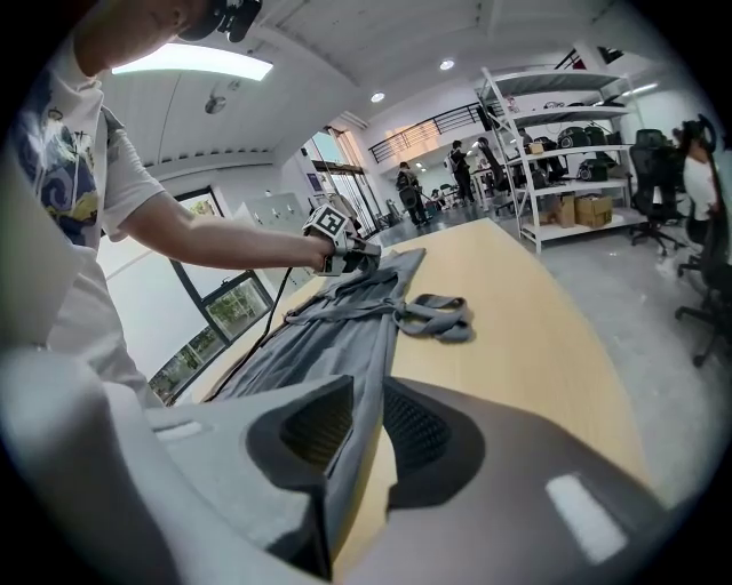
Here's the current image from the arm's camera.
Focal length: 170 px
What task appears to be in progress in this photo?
A person using hand-held grippers appears to be arranging or folding a grey fabric item on a table.
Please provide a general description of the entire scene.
The photo shows a wide-angle view of a bright indoor workspace, where a person stands beside a light wooden table with a grey piece of fabric on it. A gripper is visible in the foreground, and another device bearing a black-and-white marker is at the person's hand. White shelving, office chairs and several people can be seen in the background.
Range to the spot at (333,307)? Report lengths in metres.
Approximately 0.418 m.
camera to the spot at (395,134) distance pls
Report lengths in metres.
Approximately 5.260 m.
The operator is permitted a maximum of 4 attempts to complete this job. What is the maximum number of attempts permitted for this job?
4 attempts
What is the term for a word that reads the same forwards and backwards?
Such a word is called a palindrome.
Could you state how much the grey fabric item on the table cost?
The price of the grey fabric item cannot be determined from the photo.
